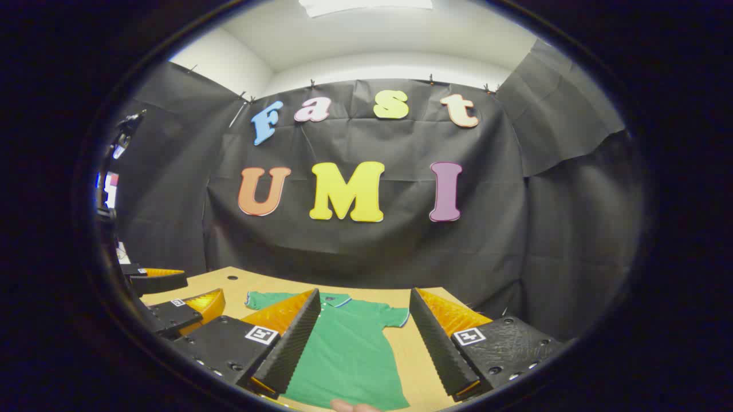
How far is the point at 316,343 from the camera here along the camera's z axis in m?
0.347

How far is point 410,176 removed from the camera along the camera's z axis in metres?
0.828

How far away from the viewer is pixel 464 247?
76.9 cm

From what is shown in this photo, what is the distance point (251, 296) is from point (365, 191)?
711mm

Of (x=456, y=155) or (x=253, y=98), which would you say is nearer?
(x=456, y=155)

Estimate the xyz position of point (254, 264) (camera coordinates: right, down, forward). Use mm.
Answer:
(-625, 330, 829)

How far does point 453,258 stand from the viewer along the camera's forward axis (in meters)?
0.783

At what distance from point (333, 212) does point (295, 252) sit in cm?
29.5

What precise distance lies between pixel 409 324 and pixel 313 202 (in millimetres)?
716

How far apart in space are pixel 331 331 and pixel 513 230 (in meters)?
0.913

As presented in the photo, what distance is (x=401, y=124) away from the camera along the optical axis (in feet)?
2.853

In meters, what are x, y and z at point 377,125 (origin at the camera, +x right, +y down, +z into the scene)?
(0.049, -0.523, 0.884)

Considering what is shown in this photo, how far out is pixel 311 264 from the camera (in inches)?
32.73

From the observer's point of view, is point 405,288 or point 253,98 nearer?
point 405,288

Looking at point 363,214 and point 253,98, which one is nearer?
point 363,214

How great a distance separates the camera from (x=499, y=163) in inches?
29.41

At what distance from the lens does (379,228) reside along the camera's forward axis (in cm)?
82.3

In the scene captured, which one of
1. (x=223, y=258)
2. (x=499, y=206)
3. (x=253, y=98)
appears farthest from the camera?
(x=253, y=98)

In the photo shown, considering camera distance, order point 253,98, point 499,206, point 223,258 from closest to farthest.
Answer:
point 499,206
point 223,258
point 253,98

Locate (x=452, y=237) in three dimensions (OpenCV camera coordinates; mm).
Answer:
(395, 141, 786)

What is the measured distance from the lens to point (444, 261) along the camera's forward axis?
0.797 meters

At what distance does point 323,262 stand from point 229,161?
94.8cm

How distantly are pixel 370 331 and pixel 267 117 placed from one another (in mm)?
1408
